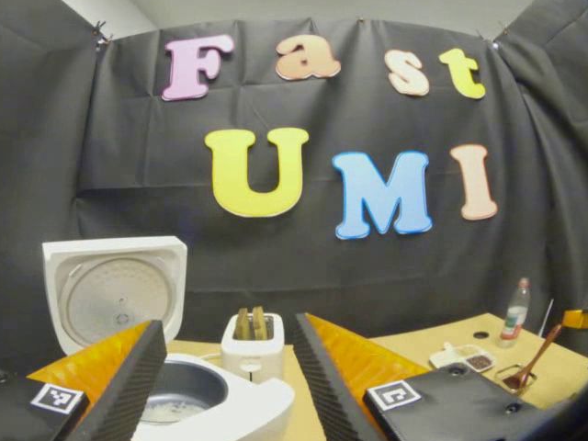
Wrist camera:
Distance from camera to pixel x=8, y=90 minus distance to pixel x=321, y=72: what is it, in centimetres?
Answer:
Approximately -51.1 centimeters.
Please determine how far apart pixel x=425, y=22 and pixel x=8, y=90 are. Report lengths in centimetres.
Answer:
It comes to 340.4 centimeters.
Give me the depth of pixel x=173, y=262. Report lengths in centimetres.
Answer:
Approximately 50.4 centimeters.
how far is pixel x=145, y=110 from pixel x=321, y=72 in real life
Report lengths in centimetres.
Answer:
73.8 centimeters or so.
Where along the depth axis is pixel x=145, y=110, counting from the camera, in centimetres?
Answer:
Close to 99.2 centimeters.
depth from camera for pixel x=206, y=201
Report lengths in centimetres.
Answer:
Its depth is about 99.0 centimeters.
